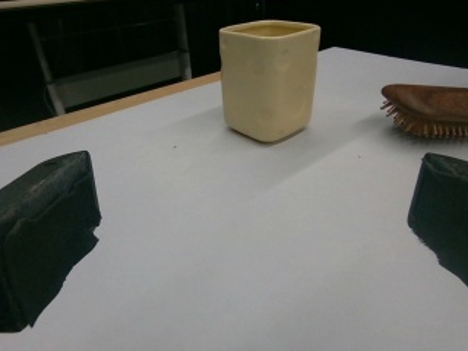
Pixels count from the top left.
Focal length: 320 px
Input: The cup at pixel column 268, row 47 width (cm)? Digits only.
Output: 9.9
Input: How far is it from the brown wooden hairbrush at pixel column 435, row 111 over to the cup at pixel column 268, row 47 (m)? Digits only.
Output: 0.182
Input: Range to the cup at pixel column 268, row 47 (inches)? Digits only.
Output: 11.1
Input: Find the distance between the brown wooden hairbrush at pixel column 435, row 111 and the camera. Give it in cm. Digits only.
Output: 31.7
